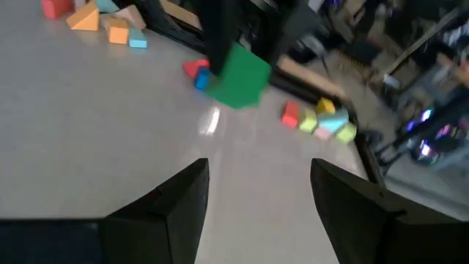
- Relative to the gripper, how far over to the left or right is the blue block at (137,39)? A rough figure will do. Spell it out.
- nineteen centimetres to the left
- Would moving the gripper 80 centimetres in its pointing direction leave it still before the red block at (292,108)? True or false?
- false
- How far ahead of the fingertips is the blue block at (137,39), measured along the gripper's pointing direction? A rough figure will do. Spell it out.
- thirty-six centimetres
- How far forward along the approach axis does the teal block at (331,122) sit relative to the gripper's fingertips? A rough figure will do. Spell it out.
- thirty-five centimetres
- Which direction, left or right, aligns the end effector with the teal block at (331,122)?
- right
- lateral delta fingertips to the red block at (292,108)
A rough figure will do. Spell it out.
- eleven centimetres to the right
